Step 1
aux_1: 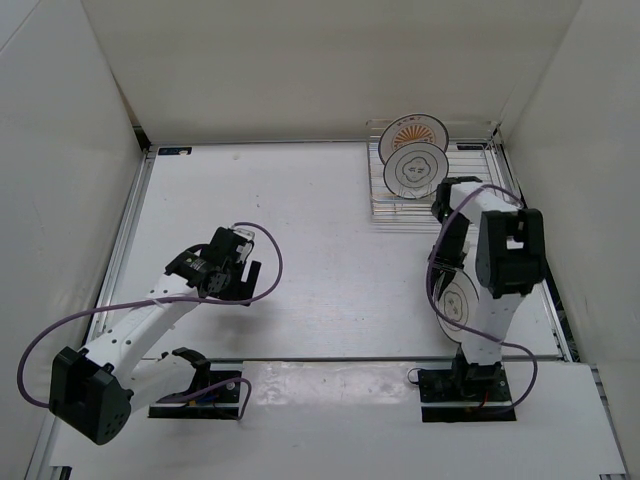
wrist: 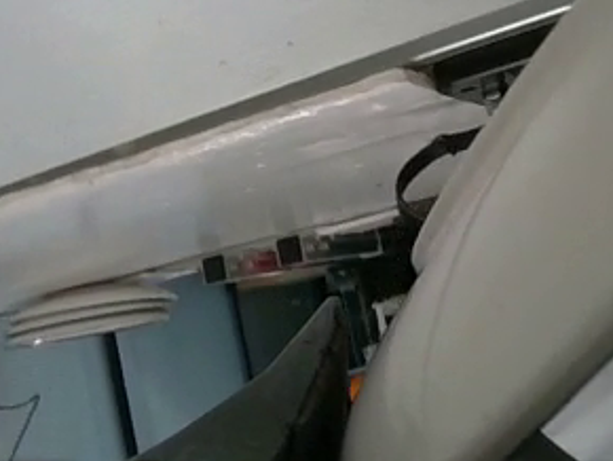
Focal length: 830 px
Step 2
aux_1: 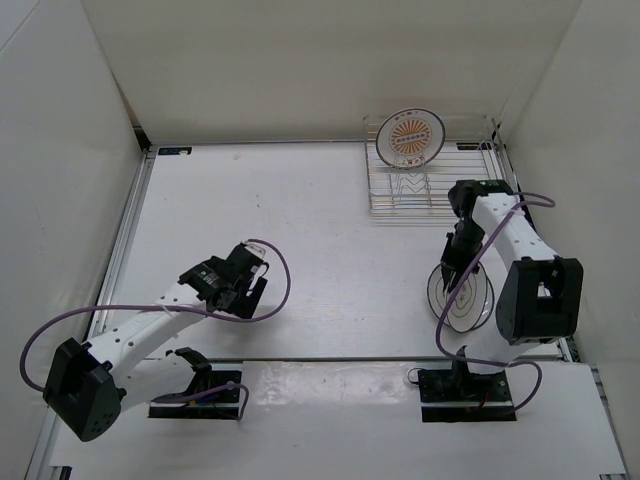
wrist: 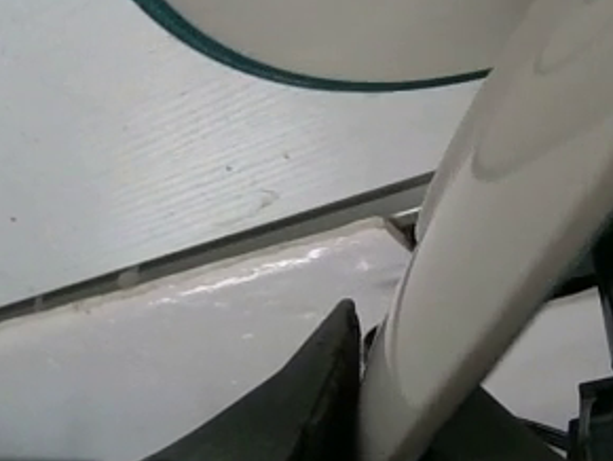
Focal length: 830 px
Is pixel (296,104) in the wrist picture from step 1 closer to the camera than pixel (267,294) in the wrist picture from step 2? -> yes
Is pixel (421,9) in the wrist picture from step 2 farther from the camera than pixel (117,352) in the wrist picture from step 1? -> no
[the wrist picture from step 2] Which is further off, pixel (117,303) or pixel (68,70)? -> pixel (117,303)
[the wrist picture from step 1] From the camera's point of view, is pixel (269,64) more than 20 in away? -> no
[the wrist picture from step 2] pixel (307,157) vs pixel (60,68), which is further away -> pixel (307,157)
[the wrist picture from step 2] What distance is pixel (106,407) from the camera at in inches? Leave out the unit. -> 21.4
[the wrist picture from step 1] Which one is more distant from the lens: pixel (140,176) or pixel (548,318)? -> pixel (140,176)
